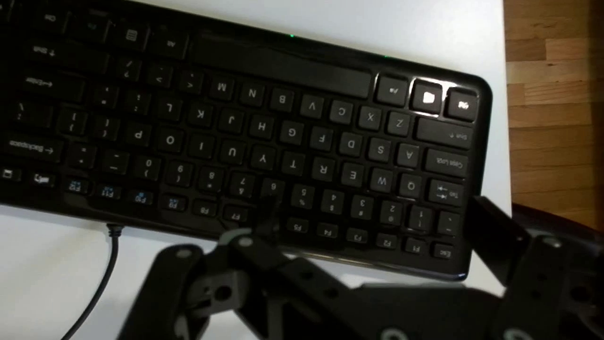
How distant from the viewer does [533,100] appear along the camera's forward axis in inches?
38.80

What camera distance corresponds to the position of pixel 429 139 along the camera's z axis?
22.1 cm

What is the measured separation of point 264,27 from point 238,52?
32mm

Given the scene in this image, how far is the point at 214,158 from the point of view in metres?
0.213

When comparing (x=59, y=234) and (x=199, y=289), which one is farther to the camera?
(x=59, y=234)

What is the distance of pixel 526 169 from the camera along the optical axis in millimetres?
989

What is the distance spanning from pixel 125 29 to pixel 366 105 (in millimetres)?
156

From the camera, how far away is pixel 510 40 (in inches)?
38.54

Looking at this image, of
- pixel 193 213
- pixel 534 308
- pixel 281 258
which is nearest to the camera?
pixel 534 308

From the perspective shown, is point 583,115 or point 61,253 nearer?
point 61,253

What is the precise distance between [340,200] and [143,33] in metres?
0.158

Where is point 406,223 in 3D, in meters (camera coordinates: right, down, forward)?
(0.064, 0.033, 0.219)

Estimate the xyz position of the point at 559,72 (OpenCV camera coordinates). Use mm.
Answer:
(728, -283, 989)

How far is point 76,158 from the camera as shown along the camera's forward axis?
0.204 m

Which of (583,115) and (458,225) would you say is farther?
(583,115)

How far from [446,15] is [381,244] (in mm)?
164

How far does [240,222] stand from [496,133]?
185 mm

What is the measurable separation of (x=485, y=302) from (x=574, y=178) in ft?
3.825

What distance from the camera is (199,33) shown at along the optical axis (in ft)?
0.711

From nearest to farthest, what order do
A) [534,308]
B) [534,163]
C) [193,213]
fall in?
[534,308]
[193,213]
[534,163]

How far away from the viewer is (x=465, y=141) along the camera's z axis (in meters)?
0.223

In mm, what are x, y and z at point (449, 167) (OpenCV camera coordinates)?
(93, -3, 221)

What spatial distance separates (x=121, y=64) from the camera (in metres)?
0.209
